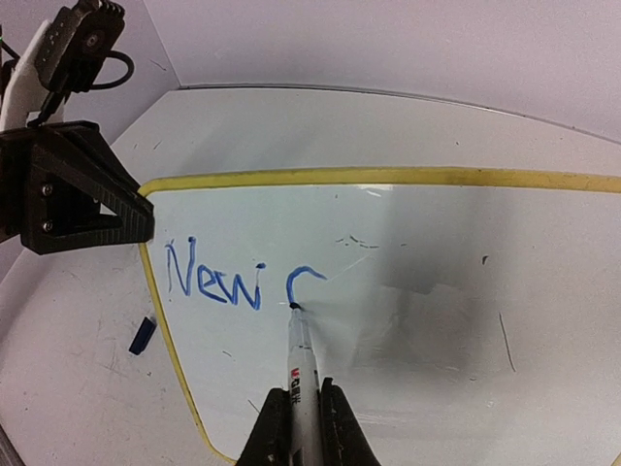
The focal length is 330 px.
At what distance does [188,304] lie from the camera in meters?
0.164

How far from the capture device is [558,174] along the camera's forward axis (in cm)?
9.0

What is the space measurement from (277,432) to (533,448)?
16.5 cm

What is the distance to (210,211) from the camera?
0.141 m

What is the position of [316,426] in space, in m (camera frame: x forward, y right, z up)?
(0.071, 0.003, -0.045)

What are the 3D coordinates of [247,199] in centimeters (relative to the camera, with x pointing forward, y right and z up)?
(13.3, -2.2, 1.5)

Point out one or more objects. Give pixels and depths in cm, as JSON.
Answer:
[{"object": "marker", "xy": [299, 350], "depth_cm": 11.4}]

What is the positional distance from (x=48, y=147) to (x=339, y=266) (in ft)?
0.511

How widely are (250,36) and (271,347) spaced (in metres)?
0.616

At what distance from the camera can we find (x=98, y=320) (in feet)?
1.136

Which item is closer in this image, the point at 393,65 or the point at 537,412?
the point at 537,412

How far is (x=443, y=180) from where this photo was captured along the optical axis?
0.107m

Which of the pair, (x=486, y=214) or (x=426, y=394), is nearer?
(x=486, y=214)

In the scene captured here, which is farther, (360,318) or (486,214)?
(360,318)

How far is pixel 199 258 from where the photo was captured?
0.152m

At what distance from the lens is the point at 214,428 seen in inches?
7.86

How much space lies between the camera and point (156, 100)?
2.400 ft

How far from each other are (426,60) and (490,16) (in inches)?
5.22
